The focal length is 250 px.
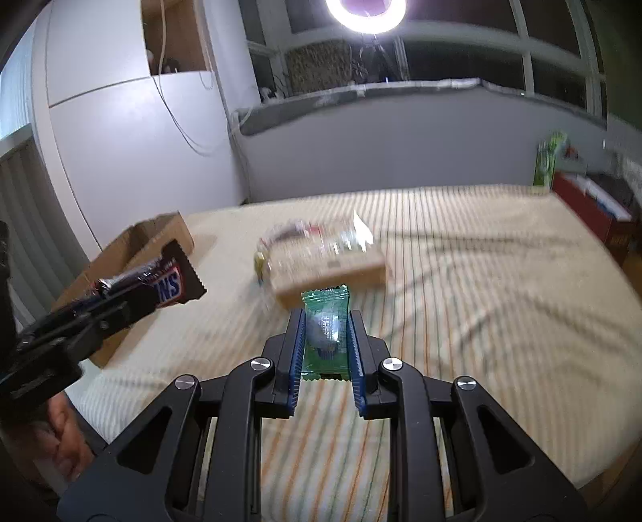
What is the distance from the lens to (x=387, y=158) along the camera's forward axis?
0.72 meters

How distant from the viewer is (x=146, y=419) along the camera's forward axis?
0.04 metres

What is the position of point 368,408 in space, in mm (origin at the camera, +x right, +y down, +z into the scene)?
(15, 47, 64)

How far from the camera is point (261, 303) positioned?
23.3 cm

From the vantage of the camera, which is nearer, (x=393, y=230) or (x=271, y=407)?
(x=271, y=407)

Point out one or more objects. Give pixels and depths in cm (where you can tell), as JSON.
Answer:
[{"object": "open cardboard box", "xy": [160, 233]}, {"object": "small green packet", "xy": [326, 321], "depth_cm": 11.4}, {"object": "wrapped bread loaf", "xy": [329, 264], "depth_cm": 20.8}, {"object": "red box", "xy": [590, 209]}]

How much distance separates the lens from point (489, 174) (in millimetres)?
663

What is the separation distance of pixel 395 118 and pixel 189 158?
0.61 metres

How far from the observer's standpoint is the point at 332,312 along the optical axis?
0.12m

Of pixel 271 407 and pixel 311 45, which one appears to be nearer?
pixel 271 407

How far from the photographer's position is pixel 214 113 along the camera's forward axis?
66.6 centimetres

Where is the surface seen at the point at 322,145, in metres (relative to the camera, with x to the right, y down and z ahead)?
(0.002, -0.350, 0.742)

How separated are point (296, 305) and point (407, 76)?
1456 mm

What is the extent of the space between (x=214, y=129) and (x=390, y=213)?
665mm

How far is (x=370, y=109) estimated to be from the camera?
642 millimetres

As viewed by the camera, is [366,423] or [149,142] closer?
[366,423]

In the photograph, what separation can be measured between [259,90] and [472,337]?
3.921 feet

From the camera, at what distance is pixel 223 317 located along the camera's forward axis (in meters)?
0.23
